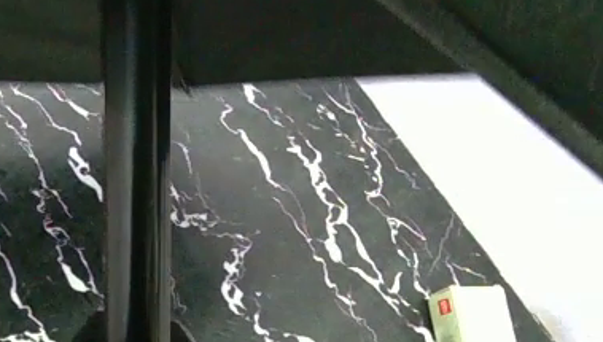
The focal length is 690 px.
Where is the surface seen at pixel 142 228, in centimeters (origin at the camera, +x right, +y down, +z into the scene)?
(-2.2, 0.8, 9.3)

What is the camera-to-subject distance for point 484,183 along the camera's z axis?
69.4 centimetres

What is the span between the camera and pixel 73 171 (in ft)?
1.662

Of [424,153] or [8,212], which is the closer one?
[8,212]

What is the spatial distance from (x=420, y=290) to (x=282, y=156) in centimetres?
16.7

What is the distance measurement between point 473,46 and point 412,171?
1.925ft

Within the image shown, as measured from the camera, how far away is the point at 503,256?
68.9cm

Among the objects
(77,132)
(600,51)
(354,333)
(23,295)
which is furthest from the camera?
(354,333)

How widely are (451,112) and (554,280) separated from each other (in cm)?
18.4

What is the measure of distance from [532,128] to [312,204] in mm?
197

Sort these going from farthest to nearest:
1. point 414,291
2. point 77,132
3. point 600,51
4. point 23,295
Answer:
point 414,291 > point 77,132 > point 23,295 > point 600,51

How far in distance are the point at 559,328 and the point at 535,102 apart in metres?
0.641

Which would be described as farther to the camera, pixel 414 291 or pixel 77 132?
pixel 414 291

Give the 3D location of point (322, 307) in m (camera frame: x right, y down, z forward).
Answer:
(0.015, 0.112, 0.568)

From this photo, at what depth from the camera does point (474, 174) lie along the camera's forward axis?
2.285 ft

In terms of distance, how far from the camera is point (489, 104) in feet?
2.167

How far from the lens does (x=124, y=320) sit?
0.311 ft

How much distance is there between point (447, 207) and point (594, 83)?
590 mm

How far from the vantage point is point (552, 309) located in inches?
27.24

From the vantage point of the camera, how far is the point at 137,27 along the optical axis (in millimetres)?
88

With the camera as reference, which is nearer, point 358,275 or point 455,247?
point 358,275

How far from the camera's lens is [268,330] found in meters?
0.535

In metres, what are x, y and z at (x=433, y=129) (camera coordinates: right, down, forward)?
(0.120, -0.037, 0.702)
